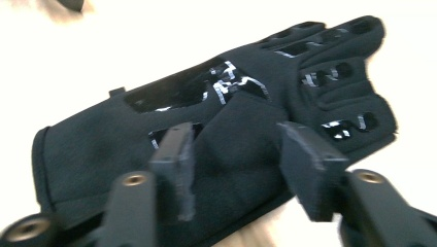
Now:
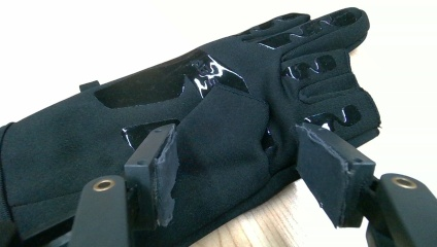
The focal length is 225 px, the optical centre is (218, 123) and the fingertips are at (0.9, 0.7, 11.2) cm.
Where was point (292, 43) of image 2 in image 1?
[310, 51]
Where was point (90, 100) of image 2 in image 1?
[119, 105]
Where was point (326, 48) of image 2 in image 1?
[343, 56]
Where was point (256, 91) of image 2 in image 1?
[275, 98]
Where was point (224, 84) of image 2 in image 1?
[245, 91]
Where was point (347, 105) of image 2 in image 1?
[364, 112]
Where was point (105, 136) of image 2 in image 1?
[134, 139]
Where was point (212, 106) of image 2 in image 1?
[234, 112]
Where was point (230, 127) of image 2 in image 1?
[251, 132]
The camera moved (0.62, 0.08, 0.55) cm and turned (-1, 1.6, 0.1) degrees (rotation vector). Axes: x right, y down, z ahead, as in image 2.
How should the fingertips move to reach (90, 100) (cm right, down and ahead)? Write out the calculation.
Same point in image 1: (119, 105)
Lens distortion: small, but there's too little parallax to triangulate reliably
Depth by eye: about 11.6 cm
Right of the camera = (x - centre x) * depth / focal length = (90 - 218) * 11.6 / 225 = -6.6 cm
Down from the camera = (y - centre y) * depth / focal length = (100 - 123) * 11.6 / 225 = -1.2 cm
From the fingertips = (right, down, depth) - fingertips = (-6.6, -1.2, 11.6) - (0.9, 0.7, 11.2) = (-7.5, -1.9, 0.4) cm
Between the fingers? no
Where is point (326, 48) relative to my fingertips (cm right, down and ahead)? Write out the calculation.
Same point in image 1: (343, 56)
Lens distortion: small
Without the rotation = (343, 56) rotated by (1, -1.6, -0.1) degrees = (335, 53)
Shift in x = 335 - 326 = 9 px, too small to triangulate
Depth by eye: about 15.3 cm
Right of the camera = (x - centre x) * depth / focal length = (326 - 218) * 15.3 / 225 = 7.3 cm
Down from the camera = (y - centre y) * depth / focal length = (48 - 123) * 15.3 / 225 = -5.1 cm
From the fingertips = (right, down, depth) - fingertips = (7.3, -5.1, 15.3) - (0.9, 0.7, 11.2) = (6.4, -5.8, 4.1) cm
Between the fingers? no
